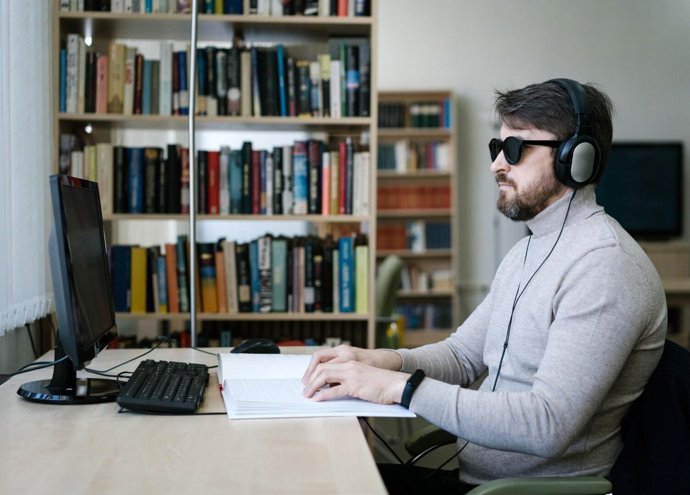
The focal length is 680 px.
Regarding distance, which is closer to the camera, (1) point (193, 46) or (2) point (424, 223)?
(1) point (193, 46)

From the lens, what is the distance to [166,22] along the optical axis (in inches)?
98.8

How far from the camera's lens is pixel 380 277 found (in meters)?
3.45

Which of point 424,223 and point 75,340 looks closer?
point 75,340

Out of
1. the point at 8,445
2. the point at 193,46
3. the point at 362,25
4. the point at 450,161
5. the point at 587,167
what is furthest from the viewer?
the point at 450,161

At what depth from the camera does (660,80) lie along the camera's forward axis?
624cm

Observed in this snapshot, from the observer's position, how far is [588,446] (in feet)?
3.94

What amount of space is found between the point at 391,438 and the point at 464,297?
3030mm

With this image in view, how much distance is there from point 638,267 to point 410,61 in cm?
522

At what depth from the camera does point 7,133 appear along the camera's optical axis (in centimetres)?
187

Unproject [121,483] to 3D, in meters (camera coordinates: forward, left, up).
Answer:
(0.84, 0.28, -0.29)

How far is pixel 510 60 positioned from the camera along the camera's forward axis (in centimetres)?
612

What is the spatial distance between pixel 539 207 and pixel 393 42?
5.03 meters

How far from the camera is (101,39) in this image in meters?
2.71

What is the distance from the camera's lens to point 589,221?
1289 mm

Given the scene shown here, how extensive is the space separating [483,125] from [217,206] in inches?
157

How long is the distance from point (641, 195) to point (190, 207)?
5.08 metres

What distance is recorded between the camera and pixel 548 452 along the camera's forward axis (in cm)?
106

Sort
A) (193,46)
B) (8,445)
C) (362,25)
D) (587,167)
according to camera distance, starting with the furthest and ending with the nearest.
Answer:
(362,25)
(193,46)
(587,167)
(8,445)

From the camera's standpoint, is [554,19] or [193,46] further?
[554,19]

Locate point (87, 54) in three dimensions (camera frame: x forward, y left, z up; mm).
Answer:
(2518, 957, 715)

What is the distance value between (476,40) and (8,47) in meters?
4.90

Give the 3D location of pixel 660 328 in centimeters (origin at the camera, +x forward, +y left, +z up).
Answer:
(118, -55, -14)
